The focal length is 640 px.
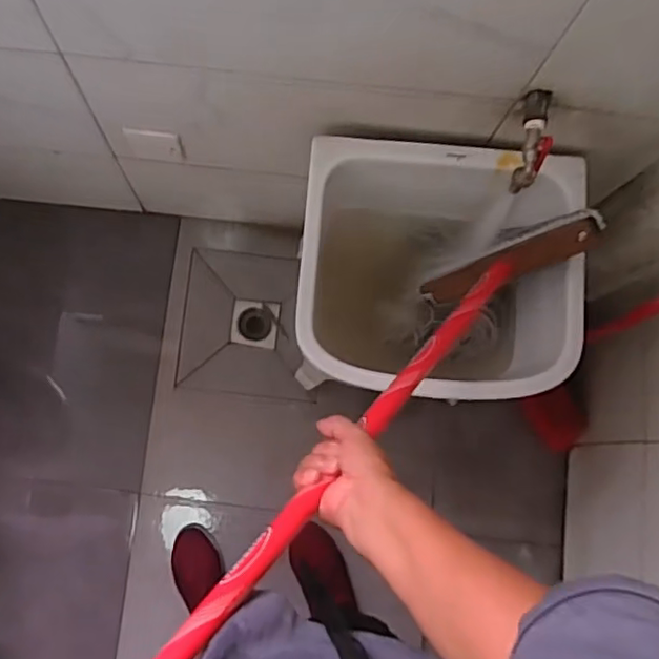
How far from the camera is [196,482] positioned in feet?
4.09

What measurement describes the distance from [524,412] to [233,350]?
1.938ft

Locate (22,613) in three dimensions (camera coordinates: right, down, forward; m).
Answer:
(-0.574, 0.531, 1.133)

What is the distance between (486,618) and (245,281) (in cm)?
97.4

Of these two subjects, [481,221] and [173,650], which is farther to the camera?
[481,221]

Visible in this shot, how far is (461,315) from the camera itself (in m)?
0.82

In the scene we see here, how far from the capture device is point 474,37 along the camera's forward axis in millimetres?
735

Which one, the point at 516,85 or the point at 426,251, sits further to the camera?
the point at 426,251

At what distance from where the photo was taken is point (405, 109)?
0.88 meters

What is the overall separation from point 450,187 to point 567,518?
70.8cm

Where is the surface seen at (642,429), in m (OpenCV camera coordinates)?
(0.489, 0.160, 1.068)

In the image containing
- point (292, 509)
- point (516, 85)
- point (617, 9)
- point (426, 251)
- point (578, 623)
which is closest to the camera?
point (578, 623)

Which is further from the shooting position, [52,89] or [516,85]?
[52,89]

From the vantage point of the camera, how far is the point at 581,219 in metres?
0.84

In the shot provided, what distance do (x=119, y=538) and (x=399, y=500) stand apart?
0.85 metres

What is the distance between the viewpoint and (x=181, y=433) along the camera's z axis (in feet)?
4.16

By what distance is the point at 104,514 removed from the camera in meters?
1.21

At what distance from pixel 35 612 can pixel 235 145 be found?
92.0 centimetres

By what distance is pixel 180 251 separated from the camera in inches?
51.63

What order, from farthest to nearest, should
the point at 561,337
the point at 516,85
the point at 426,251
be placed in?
the point at 426,251
the point at 561,337
the point at 516,85

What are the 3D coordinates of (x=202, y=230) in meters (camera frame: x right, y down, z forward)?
(-0.267, -0.202, 1.319)

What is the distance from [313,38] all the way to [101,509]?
928mm

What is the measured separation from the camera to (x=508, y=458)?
1.31 metres
